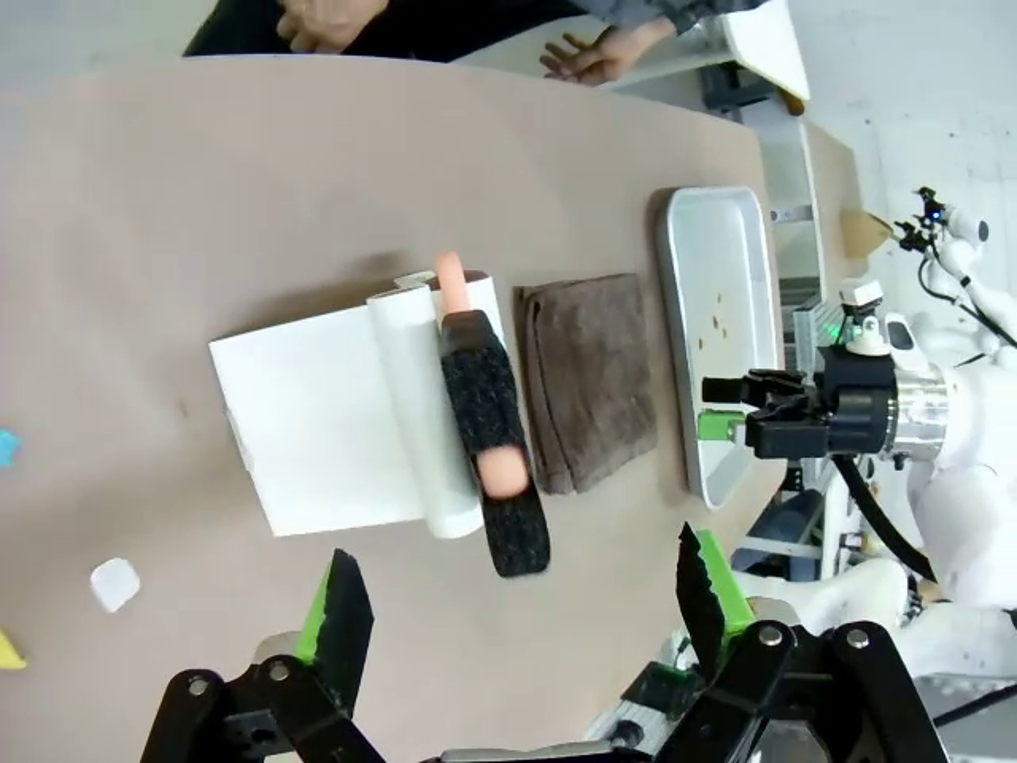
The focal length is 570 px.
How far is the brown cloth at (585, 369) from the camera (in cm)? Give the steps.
True span ≈ 16.2 cm
Edges: (575, 281), (599, 480)
Span in pixels = √((599 - 575)² + (480 - 281)²) = 200 px
Depth = focal length × true span / span in pixels = 570 × 16.2 / 200 = 46.2 cm
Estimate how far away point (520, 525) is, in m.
0.185
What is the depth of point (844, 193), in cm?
204.4
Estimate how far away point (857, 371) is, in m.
0.385
